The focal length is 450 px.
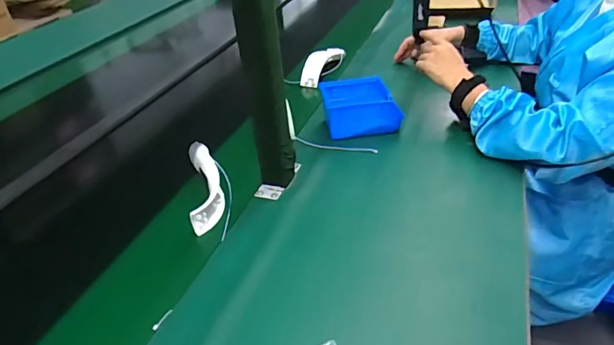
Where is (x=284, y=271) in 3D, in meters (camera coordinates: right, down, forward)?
(-0.028, 0.127, 0.580)

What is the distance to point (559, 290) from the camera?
0.89 meters

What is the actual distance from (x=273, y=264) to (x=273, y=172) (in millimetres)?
161

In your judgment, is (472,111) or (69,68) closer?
(472,111)

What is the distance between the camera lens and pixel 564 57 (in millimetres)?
779

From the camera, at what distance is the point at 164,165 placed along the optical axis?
6.168 ft

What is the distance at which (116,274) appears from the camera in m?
0.60

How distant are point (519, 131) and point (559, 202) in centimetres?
21.5

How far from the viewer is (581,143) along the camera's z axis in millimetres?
666

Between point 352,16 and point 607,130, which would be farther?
point 352,16

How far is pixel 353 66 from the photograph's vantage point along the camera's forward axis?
115.8 cm

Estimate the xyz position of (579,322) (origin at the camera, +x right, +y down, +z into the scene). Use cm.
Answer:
(87.3, 48.2, 145.6)

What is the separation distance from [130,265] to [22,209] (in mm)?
839

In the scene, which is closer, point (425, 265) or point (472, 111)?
point (425, 265)

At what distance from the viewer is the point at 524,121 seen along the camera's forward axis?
71.2 centimetres

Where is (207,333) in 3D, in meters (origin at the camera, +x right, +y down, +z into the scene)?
(-0.112, 0.182, 0.513)

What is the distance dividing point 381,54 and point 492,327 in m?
0.86

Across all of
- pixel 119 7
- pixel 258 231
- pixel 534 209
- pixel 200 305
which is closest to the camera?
pixel 200 305

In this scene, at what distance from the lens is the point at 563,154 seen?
2.212 ft

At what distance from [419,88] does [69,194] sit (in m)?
1.11

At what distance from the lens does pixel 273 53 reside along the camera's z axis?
612mm

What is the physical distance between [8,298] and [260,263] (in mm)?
1038

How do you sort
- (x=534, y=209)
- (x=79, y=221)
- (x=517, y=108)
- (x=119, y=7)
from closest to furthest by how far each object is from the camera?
(x=517, y=108)
(x=534, y=209)
(x=79, y=221)
(x=119, y=7)
